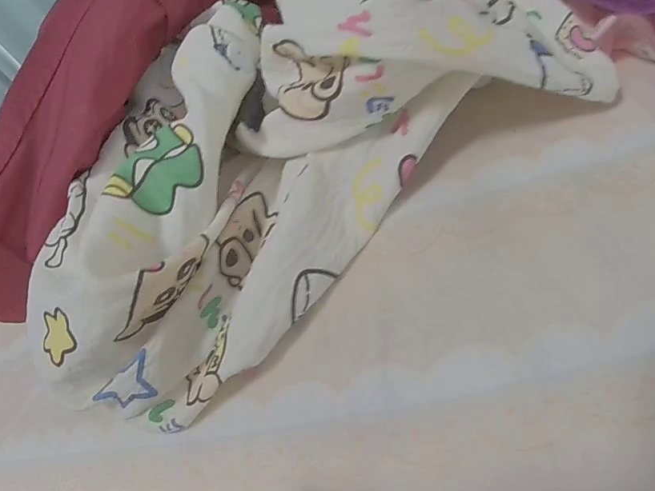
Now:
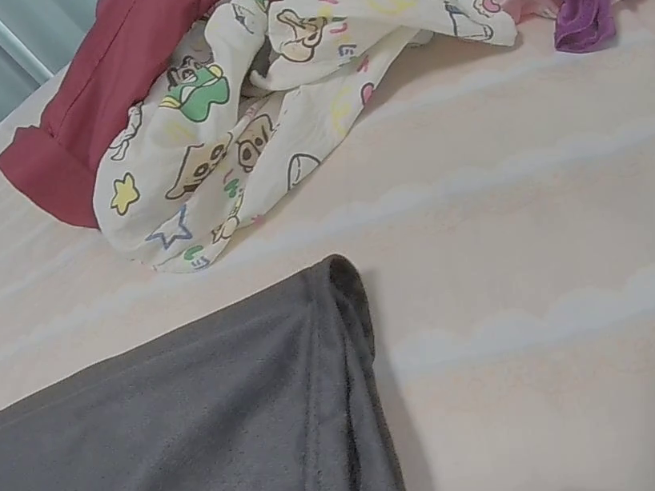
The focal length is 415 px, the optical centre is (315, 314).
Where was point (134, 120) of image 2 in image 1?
[75, 205]
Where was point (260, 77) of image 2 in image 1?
[250, 133]
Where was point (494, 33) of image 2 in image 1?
[593, 87]
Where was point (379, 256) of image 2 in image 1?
[438, 476]
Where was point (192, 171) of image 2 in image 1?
[151, 300]
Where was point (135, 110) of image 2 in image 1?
[78, 188]
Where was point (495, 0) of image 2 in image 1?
[586, 32]
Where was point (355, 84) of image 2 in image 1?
[389, 154]
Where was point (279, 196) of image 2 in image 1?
[280, 336]
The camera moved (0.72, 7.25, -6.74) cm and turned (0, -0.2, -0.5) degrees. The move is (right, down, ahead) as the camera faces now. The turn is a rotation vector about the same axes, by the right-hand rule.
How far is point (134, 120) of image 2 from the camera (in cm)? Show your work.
In image 1: (75, 205)
Lens distortion: too large to triangulate
Depth by eye ≈ 23.3 cm
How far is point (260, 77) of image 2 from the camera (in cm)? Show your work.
In image 1: (250, 133)
Lens distortion: too large to triangulate
Depth by eye ≈ 25.0 cm
